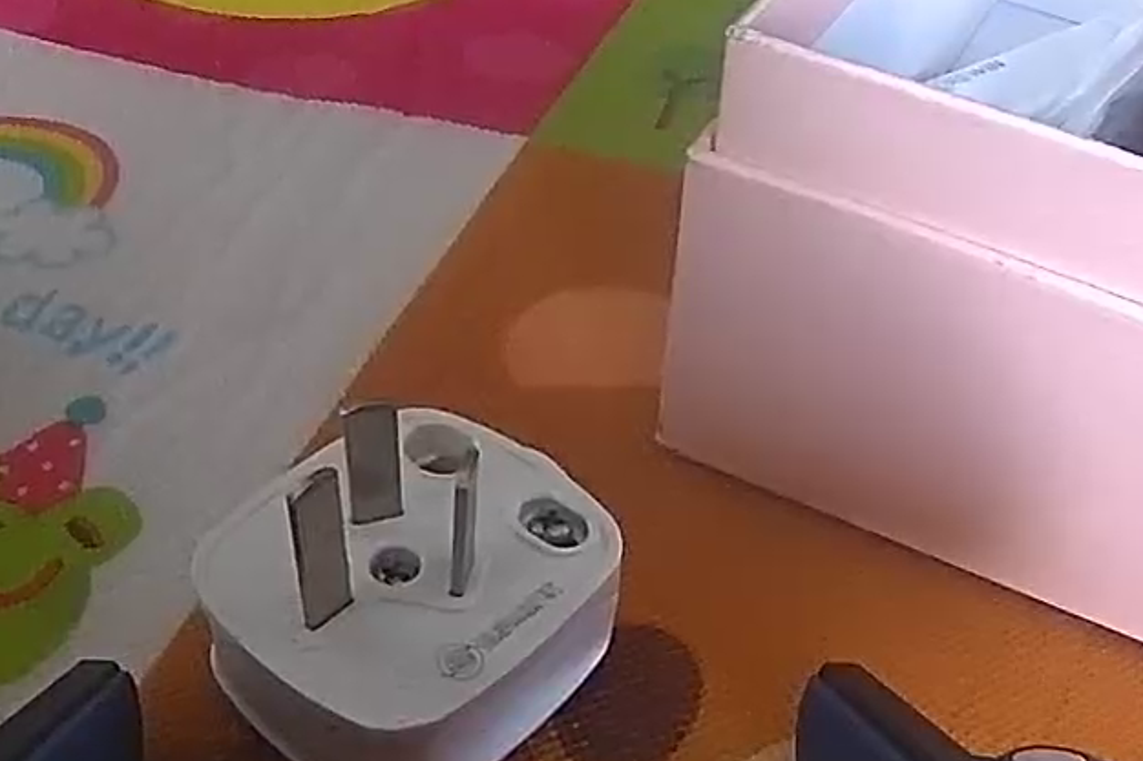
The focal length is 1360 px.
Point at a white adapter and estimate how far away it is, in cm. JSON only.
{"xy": [409, 601], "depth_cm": 13.6}
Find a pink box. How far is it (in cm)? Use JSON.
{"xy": [1008, 345], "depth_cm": 15.5}
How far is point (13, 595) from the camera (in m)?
0.177
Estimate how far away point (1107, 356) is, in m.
0.147
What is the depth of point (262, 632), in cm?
13.4
